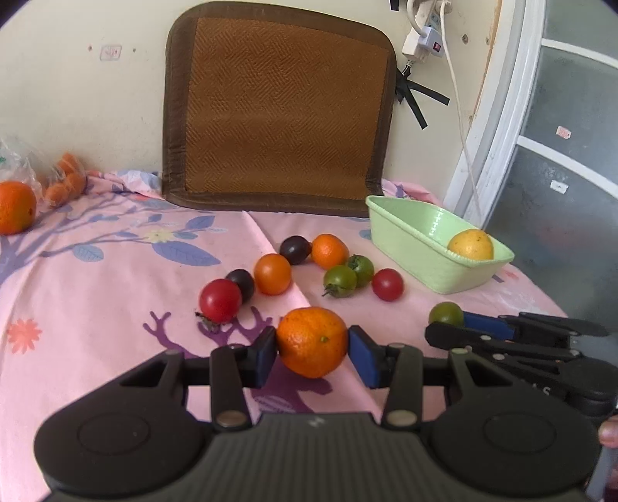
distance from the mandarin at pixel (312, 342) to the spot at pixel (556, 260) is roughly 23.0 inches
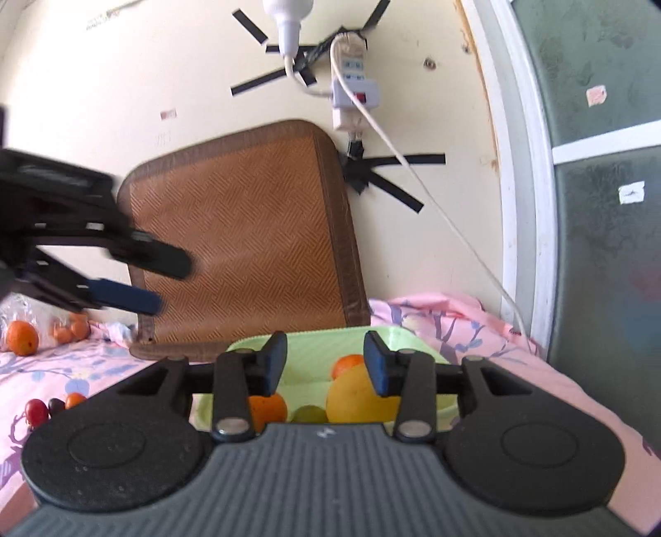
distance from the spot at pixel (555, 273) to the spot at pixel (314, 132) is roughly 15.9 inches
